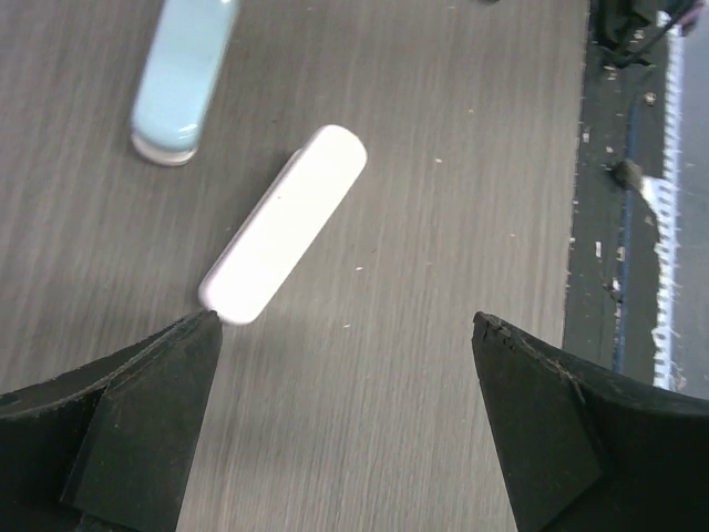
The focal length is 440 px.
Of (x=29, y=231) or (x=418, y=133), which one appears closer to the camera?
(x=29, y=231)

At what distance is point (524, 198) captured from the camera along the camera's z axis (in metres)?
0.319

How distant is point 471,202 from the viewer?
0.298 meters

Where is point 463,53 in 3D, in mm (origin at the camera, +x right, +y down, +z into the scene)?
(77, -153, 308)

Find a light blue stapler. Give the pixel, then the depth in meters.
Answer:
[183,78], 0.188 meters

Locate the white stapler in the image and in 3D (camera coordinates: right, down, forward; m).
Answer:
(283,227), at (-0.032, -0.018, 0.194)

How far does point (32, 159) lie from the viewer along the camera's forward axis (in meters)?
0.197

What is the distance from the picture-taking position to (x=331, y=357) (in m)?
0.246

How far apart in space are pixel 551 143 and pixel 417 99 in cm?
12.2

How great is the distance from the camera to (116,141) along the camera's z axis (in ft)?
0.694

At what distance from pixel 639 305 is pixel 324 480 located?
293 millimetres

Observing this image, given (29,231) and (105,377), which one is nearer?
(105,377)

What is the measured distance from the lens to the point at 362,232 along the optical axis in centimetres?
26.2

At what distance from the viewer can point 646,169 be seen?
1.242 ft

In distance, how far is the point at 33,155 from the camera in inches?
7.75

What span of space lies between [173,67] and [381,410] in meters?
0.207

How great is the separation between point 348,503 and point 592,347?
0.716ft

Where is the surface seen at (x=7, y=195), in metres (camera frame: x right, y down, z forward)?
(-0.155, -0.032, 0.191)

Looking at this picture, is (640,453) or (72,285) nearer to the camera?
(640,453)
